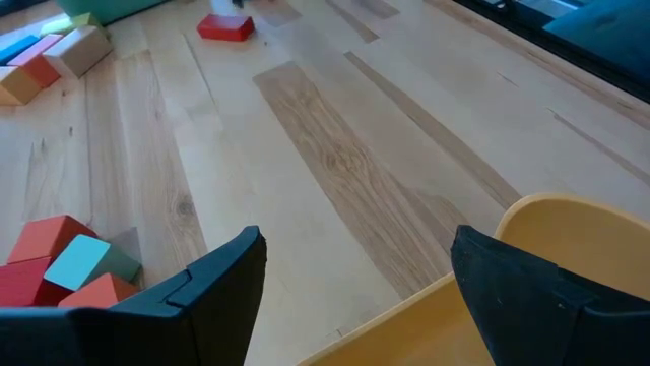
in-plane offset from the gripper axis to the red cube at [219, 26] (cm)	left by 13.6 / up by 9.9
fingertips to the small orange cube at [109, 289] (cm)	left by 13.0 / down by 5.9 / forward by 5.1
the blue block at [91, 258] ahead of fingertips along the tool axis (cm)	6.9
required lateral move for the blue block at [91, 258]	left
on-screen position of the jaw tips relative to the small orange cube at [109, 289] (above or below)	above
